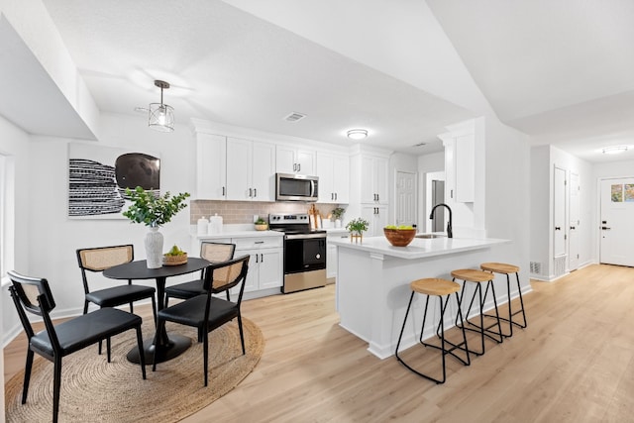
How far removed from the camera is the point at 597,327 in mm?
2988

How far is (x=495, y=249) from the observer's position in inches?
144

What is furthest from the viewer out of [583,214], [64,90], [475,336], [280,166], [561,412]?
[583,214]

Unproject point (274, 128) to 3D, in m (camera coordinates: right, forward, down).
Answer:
(-0.61, 4.09, -1.21)

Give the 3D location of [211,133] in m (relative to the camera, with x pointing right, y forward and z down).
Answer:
(-1.45, 3.88, -1.08)

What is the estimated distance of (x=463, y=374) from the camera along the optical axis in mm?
2125

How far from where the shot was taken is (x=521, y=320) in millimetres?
3189

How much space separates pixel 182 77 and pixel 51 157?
6.57 ft

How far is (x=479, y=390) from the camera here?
1.94 metres

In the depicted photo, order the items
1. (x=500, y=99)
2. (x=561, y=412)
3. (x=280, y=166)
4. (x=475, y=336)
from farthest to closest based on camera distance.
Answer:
1. (x=280, y=166)
2. (x=500, y=99)
3. (x=475, y=336)
4. (x=561, y=412)

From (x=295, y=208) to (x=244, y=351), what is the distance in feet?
9.31

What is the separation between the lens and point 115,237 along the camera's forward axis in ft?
11.6

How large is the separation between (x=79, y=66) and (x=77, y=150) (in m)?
1.37

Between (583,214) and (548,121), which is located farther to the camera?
(583,214)

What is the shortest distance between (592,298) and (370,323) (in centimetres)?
362

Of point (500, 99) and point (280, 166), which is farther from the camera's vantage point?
point (280, 166)

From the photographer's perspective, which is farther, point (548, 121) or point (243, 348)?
point (548, 121)

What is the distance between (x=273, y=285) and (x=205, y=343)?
2.12 metres

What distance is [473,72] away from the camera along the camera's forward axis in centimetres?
329

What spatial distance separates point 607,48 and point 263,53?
316 cm

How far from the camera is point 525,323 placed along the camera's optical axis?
9.84 feet

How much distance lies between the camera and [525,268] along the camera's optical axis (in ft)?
13.9

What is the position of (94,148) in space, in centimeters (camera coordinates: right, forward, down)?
(-269, 341, -77)
